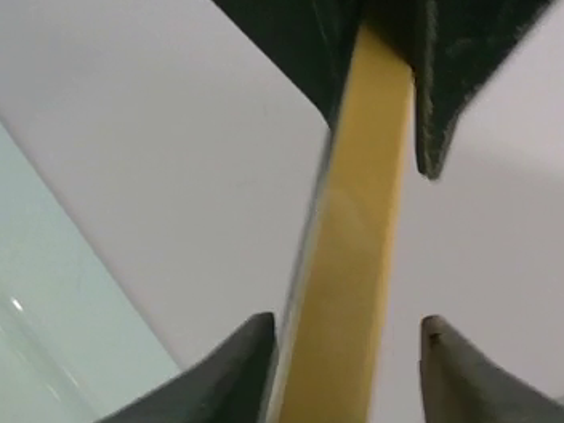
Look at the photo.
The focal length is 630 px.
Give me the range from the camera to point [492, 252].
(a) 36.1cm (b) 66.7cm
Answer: b
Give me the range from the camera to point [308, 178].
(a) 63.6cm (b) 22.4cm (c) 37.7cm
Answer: a
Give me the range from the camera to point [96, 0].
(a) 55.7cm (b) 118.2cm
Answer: a
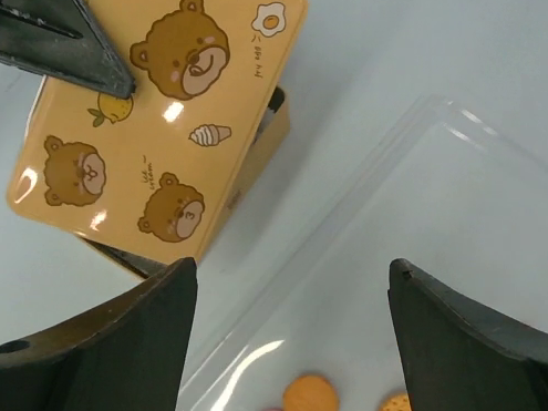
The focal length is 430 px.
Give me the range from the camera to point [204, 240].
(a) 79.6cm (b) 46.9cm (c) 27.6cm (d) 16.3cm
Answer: c
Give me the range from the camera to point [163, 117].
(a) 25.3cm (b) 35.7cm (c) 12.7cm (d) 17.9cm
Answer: a
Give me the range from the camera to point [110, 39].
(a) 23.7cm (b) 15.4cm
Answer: a
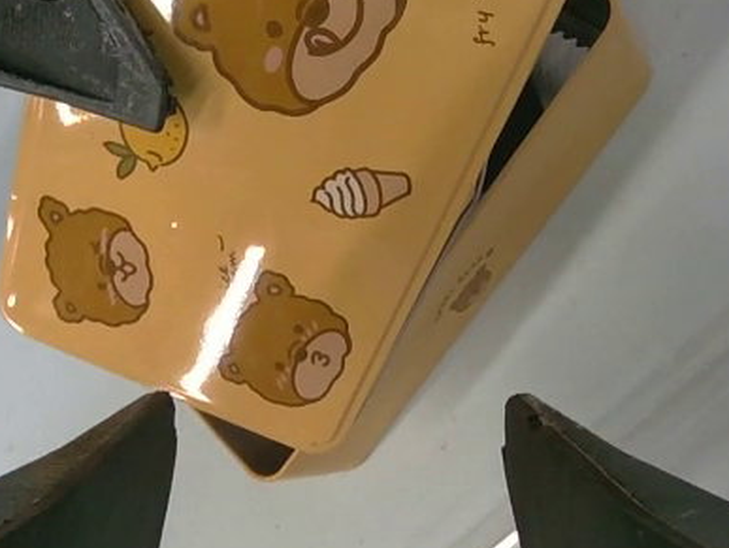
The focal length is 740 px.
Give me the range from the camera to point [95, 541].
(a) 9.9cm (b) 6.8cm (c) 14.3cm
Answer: a
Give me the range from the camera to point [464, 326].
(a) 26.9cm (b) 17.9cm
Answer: a
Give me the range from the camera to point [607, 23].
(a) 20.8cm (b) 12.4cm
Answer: a
